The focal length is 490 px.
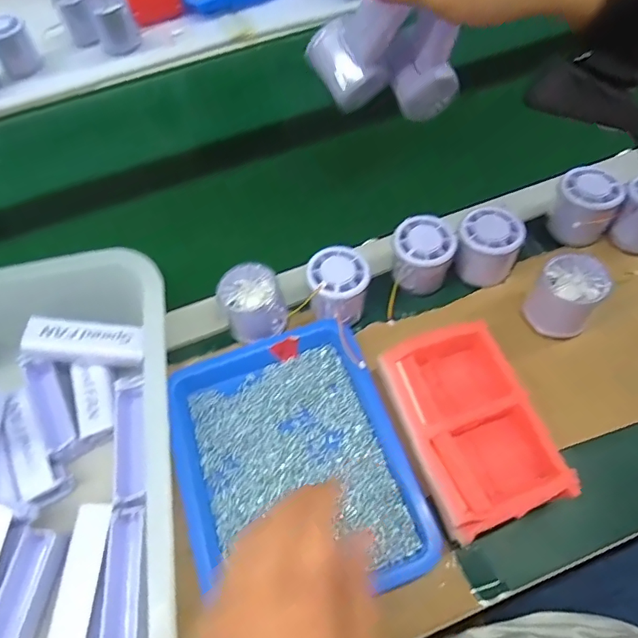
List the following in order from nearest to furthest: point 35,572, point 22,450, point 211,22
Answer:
point 35,572 < point 22,450 < point 211,22

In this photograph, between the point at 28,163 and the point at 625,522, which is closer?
the point at 625,522

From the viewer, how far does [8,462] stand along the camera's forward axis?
40.3cm

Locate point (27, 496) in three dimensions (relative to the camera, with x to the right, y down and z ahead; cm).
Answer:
(-23.2, 14.1, 39.0)

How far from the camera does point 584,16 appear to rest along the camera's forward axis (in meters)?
0.266

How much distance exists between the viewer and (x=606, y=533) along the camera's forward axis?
39.7cm

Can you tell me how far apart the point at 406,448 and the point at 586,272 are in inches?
8.31

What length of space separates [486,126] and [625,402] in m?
0.268

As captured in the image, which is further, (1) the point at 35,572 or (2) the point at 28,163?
(2) the point at 28,163

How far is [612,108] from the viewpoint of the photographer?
0.281 meters

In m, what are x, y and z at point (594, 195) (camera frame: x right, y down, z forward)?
(0.253, -0.113, 0.451)

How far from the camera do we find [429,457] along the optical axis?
0.370 metres

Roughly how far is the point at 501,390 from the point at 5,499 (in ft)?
1.300

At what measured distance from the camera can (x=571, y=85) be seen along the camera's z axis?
0.943 feet

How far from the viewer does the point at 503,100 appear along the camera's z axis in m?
0.377

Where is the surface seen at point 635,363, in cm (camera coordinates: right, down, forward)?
(26.5, 3.7, 41.3)

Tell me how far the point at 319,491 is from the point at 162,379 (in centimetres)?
16.5

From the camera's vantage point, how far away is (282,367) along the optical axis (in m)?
0.450

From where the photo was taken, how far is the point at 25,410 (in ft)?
1.388

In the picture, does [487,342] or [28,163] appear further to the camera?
[28,163]

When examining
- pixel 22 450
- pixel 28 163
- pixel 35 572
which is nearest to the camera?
pixel 35 572

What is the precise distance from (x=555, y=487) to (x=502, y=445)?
0.047m

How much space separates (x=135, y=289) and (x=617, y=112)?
0.369 m
